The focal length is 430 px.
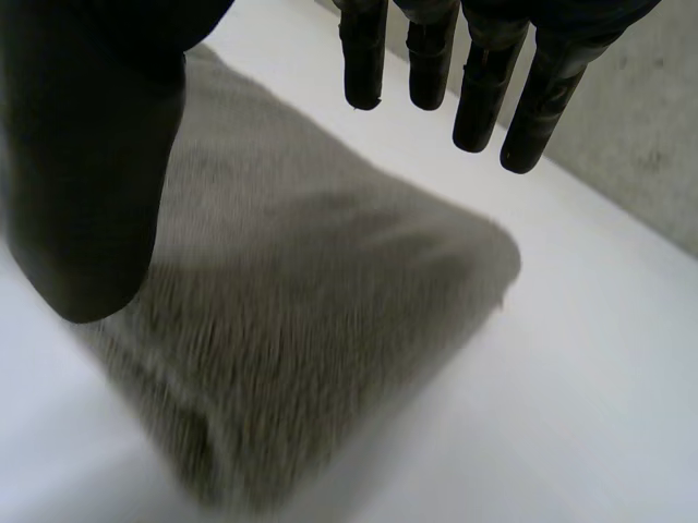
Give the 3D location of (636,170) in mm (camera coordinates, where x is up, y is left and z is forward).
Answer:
(120, -398, 581)

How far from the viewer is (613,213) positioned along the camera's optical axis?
0.573 metres

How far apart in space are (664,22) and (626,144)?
14.8 cm

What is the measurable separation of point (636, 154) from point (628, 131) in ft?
0.107

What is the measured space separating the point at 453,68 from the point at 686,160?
0.359m

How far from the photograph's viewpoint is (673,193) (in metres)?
0.561

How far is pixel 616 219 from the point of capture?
56.0 centimetres

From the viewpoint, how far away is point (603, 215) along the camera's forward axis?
554mm

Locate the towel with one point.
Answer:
(295,316)

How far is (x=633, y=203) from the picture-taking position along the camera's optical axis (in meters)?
0.593

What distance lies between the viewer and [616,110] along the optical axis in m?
0.581

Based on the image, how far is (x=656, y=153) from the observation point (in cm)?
56.3

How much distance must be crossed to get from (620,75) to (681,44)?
0.218 ft

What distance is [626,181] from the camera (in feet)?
1.942

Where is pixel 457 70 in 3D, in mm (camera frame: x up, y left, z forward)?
(310, -185, 705)
